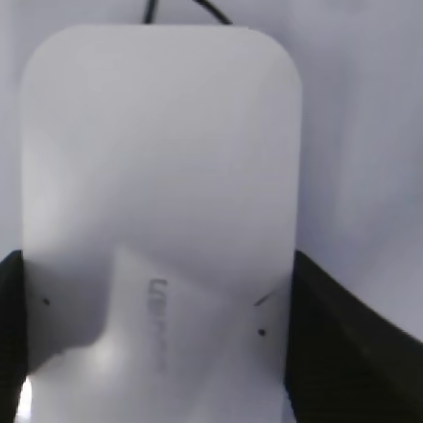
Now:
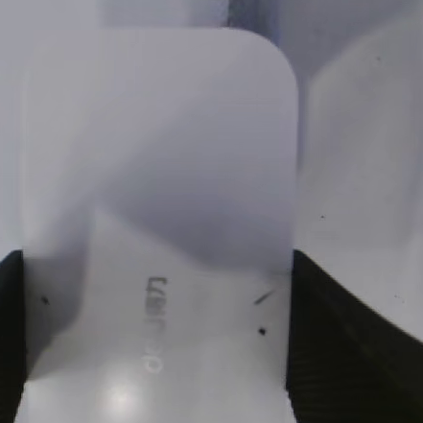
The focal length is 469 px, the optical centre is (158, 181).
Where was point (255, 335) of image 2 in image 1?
moved
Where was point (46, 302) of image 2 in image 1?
moved
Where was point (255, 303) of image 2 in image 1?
moved
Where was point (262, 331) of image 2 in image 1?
moved
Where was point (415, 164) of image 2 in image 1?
out of view
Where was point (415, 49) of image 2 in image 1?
out of view
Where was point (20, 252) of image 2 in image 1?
on the gripper
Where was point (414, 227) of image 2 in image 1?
out of view
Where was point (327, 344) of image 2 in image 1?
on the gripper
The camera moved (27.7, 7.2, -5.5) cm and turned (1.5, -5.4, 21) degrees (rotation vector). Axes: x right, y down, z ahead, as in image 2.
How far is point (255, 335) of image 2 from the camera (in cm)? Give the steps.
Same point in image 1: it moved, so can't triangulate
Depth ≈ 10.6 cm
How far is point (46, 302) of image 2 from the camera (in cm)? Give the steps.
Same point in image 1: it moved, so can't triangulate
Depth ≈ 10.7 cm
